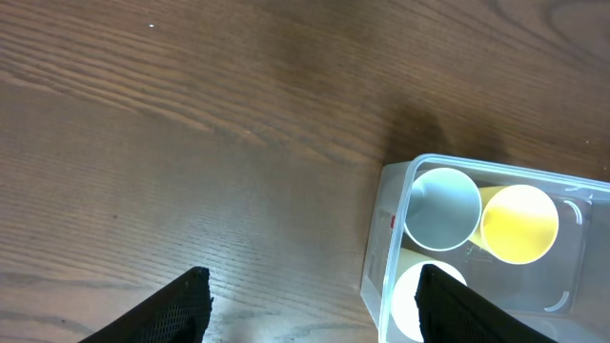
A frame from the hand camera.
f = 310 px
Q1. The gripper needs to line up with the white cup near (445,208); what side-to-side move does that take? (Unit: meters) Roughly is fine.
A1. Estimate: 0.15 m right.

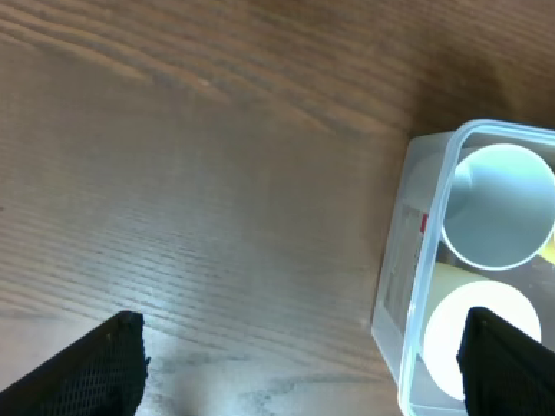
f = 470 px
Q2. The gripper needs to line up with the white cup near (505,197); what side-to-side move does that take? (Unit: meters) Roughly is fine.
A2. Estimate: 0.15 m right.

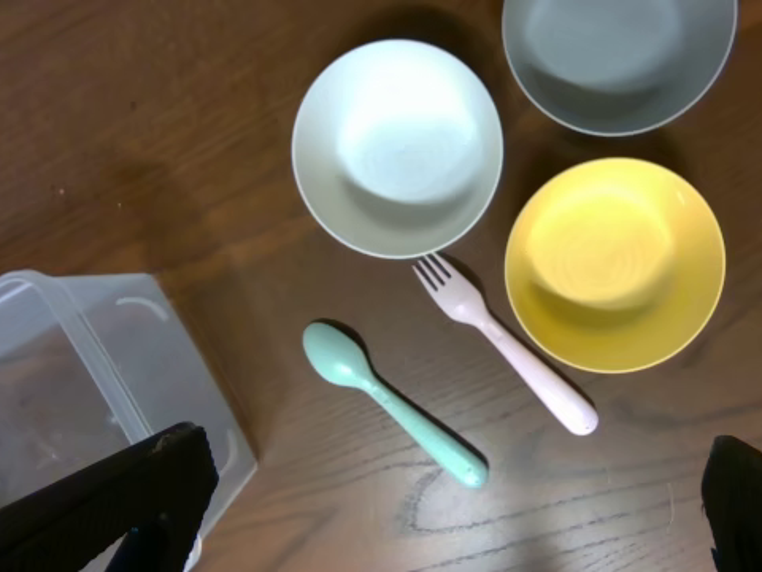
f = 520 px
Q3. The gripper needs to line up with the white bowl near (397,127); what side-to-side move does that take? (Unit: meters) Roughly is fine.
A3. Estimate: 0.04 m left.

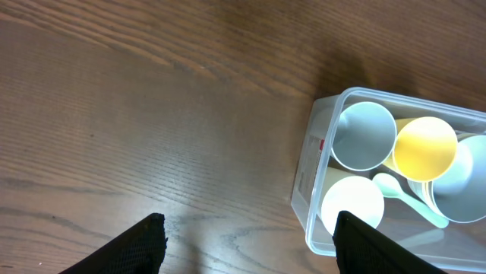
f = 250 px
Q4. The gripper needs to line up with the pale white cup near (351,193); what side-to-side move does that take? (Unit: meters) Roughly is fine.
A4. Estimate: 0.12 m right.

